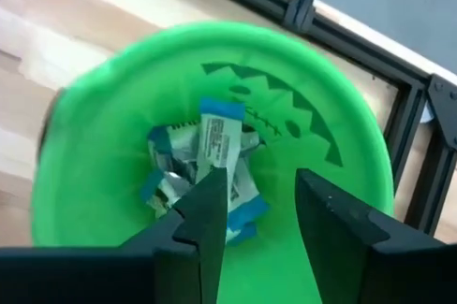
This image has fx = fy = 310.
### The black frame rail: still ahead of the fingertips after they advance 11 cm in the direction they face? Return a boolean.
True

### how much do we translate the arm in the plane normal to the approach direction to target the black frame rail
Right by 3.3 cm, up by 6.2 cm

